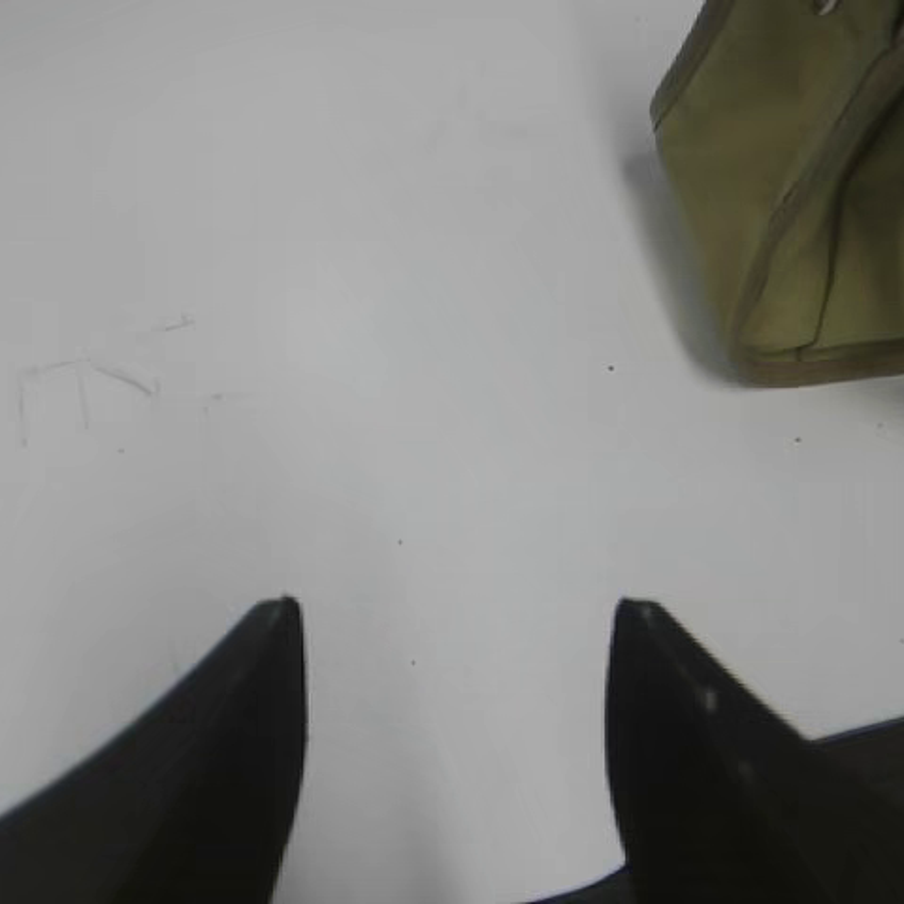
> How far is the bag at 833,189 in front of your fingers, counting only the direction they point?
Roughly 21.8 centimetres.
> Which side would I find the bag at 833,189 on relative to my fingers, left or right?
Right, as far as I can tell.
